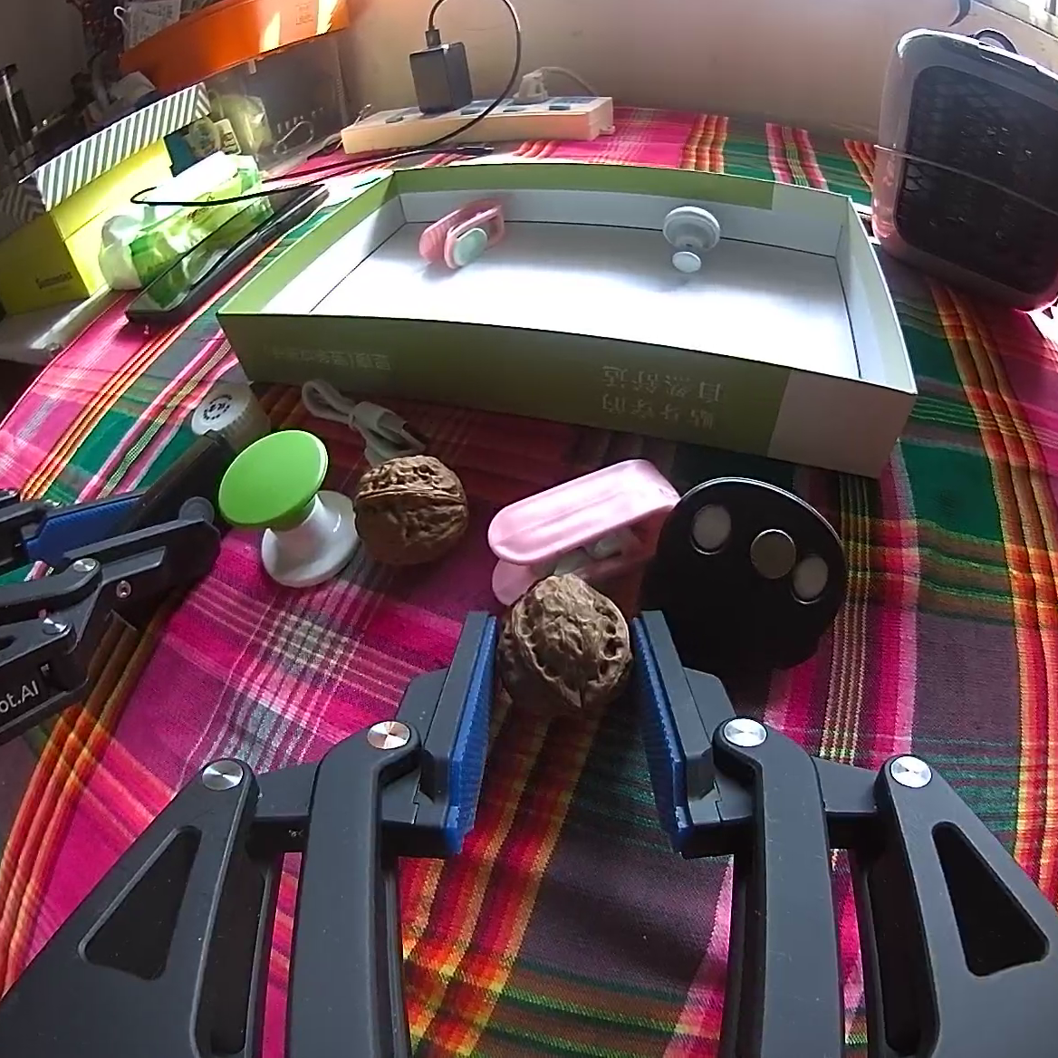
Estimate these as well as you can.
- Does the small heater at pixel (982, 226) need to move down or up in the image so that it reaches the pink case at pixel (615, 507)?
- Down
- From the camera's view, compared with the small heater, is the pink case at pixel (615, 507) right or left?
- Left
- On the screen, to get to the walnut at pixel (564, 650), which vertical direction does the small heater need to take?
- Down
